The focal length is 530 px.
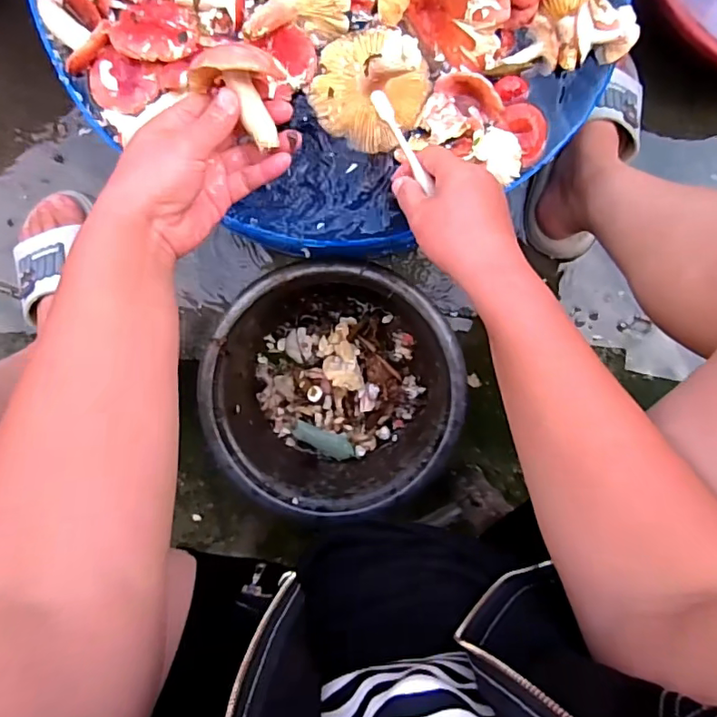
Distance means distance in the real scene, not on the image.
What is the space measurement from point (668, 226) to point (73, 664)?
45.7cm

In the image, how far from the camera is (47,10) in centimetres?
46.0

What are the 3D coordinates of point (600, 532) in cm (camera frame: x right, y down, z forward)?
(14.0, 9.8, 31.1)

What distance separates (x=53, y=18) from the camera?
0.46 metres

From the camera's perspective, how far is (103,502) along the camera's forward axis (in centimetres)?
29.0

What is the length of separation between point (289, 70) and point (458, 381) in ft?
1.14

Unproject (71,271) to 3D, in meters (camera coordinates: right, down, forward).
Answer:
(-0.174, -0.055, 0.331)

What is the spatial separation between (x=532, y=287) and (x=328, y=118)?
261mm

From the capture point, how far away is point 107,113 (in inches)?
18.48

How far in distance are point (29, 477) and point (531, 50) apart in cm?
51.4

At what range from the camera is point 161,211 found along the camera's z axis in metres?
0.36

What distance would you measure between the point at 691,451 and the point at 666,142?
0.56m

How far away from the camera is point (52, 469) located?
0.917 ft

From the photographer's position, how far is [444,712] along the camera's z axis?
216 millimetres

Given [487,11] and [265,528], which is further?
[265,528]

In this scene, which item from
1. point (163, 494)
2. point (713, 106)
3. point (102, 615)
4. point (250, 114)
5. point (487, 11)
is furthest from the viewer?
point (713, 106)

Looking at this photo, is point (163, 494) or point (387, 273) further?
point (387, 273)

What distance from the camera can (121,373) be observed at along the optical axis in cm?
31.8

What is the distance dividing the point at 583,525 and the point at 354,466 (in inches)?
15.25

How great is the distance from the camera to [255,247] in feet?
2.27

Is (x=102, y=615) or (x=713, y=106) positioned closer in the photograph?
(x=102, y=615)

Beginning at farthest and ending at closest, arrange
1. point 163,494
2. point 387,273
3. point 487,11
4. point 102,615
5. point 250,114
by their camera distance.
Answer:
point 387,273, point 487,11, point 250,114, point 163,494, point 102,615

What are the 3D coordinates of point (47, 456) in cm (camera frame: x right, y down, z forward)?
(-15.3, 4.6, 28.1)
